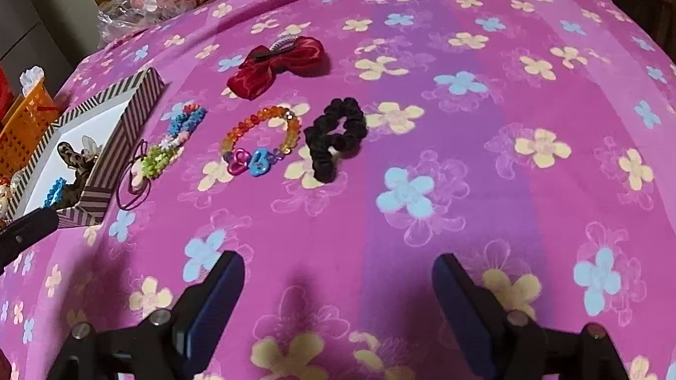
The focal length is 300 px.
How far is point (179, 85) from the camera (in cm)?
35.6
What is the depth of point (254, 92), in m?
0.284
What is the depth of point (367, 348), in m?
0.134
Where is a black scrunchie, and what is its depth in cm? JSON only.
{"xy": [338, 136], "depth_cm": 20.7}
